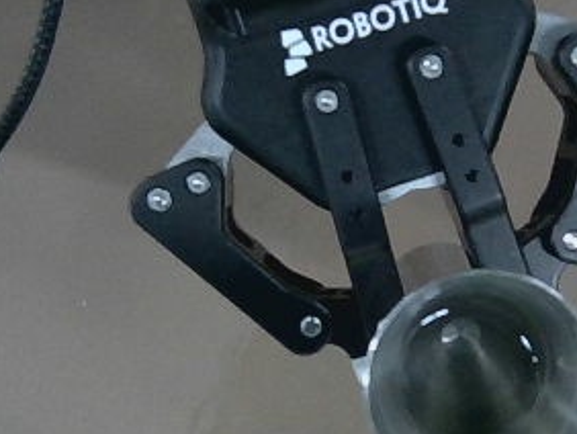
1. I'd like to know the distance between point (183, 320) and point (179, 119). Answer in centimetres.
Roughly 8.5 cm.
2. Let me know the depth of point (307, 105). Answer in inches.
Point (307, 105) sits about 8.5 in away.
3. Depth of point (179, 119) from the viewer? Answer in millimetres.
Maybe 410 mm.
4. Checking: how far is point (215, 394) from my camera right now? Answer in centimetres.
That's 38.7 cm.
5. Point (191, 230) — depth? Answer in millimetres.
Maybe 223 mm.
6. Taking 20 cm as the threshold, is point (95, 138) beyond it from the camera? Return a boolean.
true
